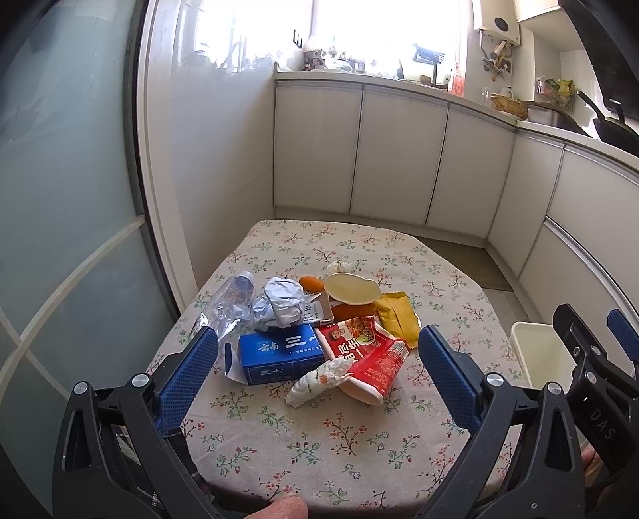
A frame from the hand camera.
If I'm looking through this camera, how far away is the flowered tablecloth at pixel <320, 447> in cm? 22.8
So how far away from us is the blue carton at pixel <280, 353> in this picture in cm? 29.8
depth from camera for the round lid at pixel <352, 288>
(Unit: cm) 38.2
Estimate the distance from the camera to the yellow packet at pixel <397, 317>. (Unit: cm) 39.2
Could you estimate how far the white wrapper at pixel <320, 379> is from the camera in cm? 26.6
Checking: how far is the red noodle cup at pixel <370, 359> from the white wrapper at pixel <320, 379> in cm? 7.3
